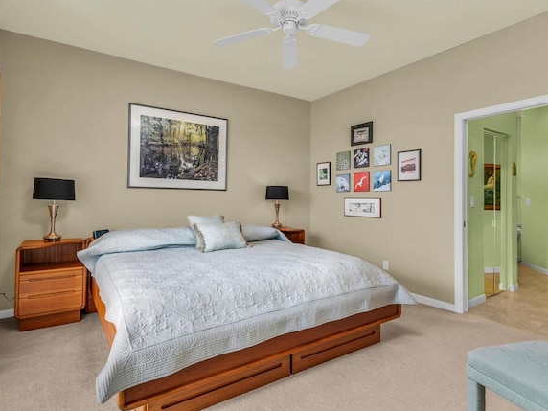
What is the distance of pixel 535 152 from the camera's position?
5.39 m

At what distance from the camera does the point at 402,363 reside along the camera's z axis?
7.55 ft

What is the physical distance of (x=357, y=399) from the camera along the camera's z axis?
1.89 metres

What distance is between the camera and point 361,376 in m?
2.13

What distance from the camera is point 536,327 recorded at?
304 cm

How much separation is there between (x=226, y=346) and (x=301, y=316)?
1.73 feet

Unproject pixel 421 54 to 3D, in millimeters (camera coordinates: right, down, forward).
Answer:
(1603, -1652, 3510)

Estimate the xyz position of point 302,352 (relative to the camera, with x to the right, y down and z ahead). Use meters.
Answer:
(0.19, 0.98, 2.17)

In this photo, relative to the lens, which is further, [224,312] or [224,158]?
[224,158]

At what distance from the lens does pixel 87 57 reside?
343 cm

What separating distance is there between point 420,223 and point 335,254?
4.62 feet

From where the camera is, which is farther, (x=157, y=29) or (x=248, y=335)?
(x=157, y=29)

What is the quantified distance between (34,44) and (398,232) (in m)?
4.40

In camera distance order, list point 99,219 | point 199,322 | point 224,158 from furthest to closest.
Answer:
1. point 224,158
2. point 99,219
3. point 199,322

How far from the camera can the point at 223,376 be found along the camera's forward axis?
179 centimetres

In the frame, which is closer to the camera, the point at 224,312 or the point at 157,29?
the point at 224,312

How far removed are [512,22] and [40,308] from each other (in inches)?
191

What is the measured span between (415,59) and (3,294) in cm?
491

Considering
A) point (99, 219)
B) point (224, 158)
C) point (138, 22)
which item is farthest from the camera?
point (224, 158)

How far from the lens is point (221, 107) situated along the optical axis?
4318 millimetres

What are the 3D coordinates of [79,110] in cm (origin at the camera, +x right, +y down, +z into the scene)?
(-207, -101, 339)

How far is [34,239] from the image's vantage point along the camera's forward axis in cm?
315

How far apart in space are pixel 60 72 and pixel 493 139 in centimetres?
518
